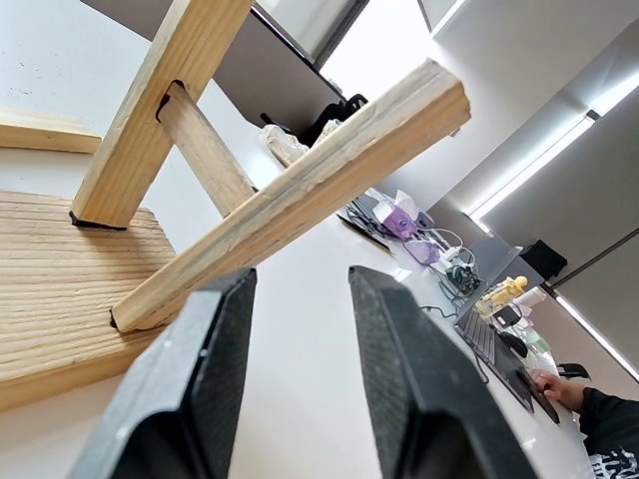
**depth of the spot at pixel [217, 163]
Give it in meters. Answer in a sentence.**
From where the picture was taken, the spot at pixel [217, 163] is about 0.17 m away.

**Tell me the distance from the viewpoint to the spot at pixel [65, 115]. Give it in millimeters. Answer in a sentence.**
From where the picture was taken, the spot at pixel [65, 115] is about 313 mm away.

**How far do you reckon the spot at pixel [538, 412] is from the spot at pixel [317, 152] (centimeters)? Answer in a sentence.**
The distance separating the spot at pixel [538, 412] and the spot at pixel [317, 152] is roughly 85 cm.

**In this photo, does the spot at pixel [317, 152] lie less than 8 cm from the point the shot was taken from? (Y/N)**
N

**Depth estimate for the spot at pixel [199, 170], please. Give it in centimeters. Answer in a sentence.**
From the viewpoint of this photo, the spot at pixel [199, 170] is 18 cm away.

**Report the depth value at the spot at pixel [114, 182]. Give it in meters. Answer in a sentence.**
Seen from the camera, the spot at pixel [114, 182] lies at a depth of 0.21 m.

